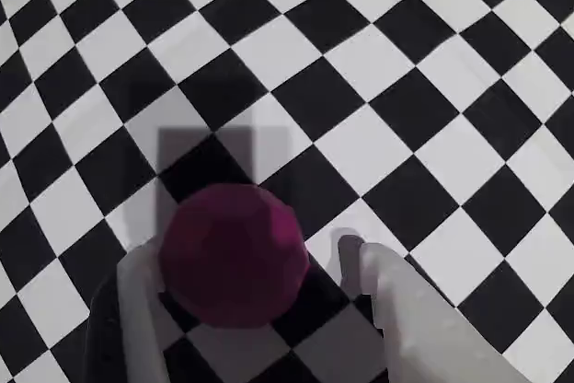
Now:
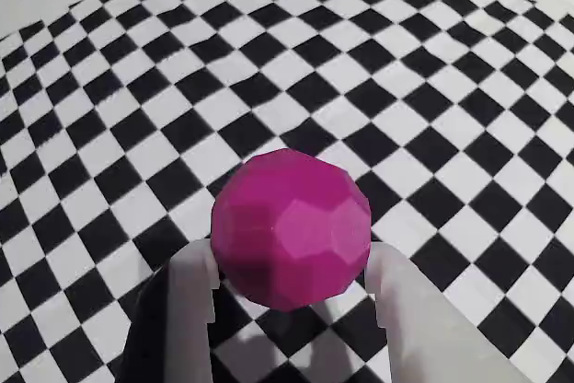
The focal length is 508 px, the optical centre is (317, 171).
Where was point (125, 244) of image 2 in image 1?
[90, 90]
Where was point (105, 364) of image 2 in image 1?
[57, 256]
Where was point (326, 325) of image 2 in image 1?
[355, 195]
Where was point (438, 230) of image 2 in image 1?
[501, 77]
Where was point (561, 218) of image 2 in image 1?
out of view
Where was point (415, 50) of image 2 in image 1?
out of view
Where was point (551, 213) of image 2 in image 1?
out of view
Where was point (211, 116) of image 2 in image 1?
out of view
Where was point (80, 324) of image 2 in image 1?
[30, 203]
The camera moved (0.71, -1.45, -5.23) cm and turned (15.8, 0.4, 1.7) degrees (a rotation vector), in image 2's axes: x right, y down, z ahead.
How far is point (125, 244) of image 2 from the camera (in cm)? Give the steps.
In image 1: (90, 90)
Lens distortion: too large to triangulate
Depth ≈ 20.1 cm
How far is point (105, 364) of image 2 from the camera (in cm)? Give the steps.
In image 1: (57, 256)
Lens distortion: too large to triangulate
Depth ≈ 17.0 cm
